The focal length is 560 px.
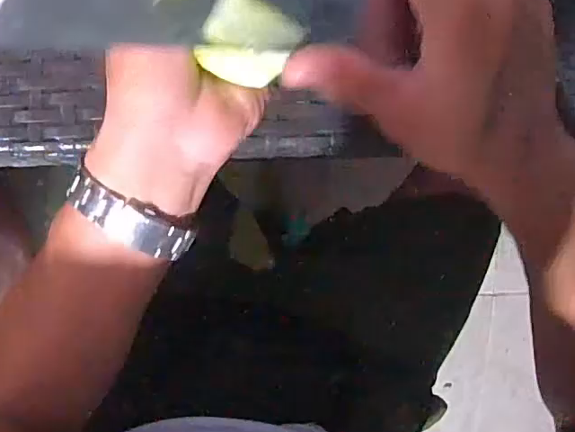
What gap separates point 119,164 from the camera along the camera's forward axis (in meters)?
0.247

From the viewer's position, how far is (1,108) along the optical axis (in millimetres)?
292

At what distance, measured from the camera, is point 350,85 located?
0.708 ft

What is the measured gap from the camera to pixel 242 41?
0.629 ft
